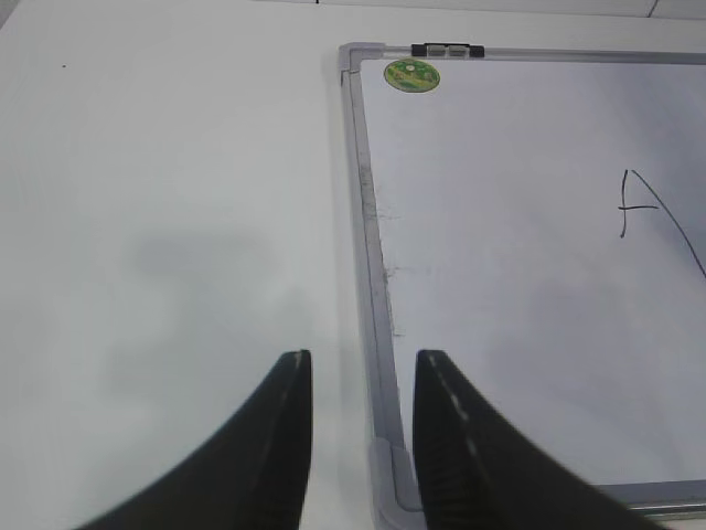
Q1. Depth estimate for the spot at pixel (656, 491), please. (in centimetres) Answer in a sentence.
A1. Looking through the camera, the spot at pixel (656, 491) is about 29.7 cm away.

Q2. dist the worktop at pixel (166, 221) to the spot at pixel (163, 27)? (in centimetres) Answer in a sentence.
A2. Taking depth into account, the worktop at pixel (166, 221) and the spot at pixel (163, 27) are 28.7 cm apart.

Q3. I'd like the distance from the camera to the spot at pixel (618, 308). (in centimetres) Answer in a sentence.
A3. From the viewpoint of this photo, the spot at pixel (618, 308) is 37.7 cm away.

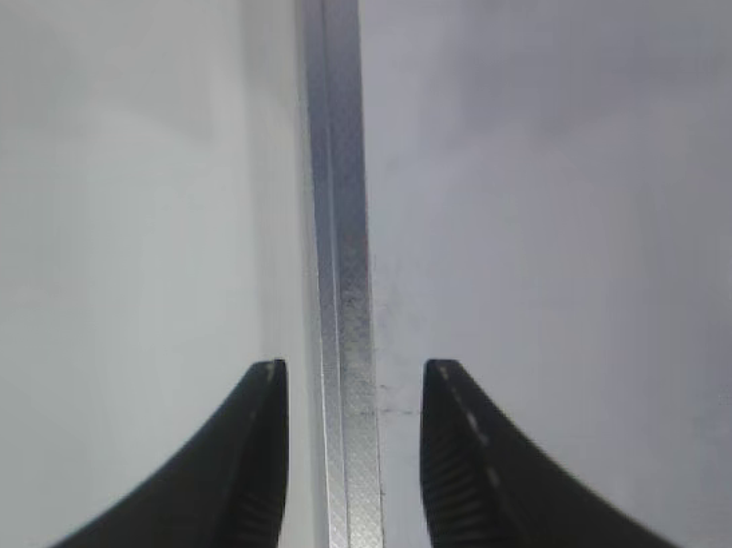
Q4. Depth estimate for the spot at pixel (724, 119), please. (in centimetres) Answer in a sentence.
A4. Looking through the camera, the spot at pixel (724, 119) is about 21.9 cm away.

Q5. dist the spot at pixel (724, 119) to the grey frame rail at pixel (341, 270)? (in centimetres) Answer in a sentence.
A5. Taking depth into account, the spot at pixel (724, 119) and the grey frame rail at pixel (341, 270) are 13.5 cm apart.

Q6. I'd like the distance from the camera to the grey frame rail at pixel (341, 270). (in centimetres) Answer in a sentence.
A6. From the viewpoint of this photo, the grey frame rail at pixel (341, 270) is 19.8 cm away.

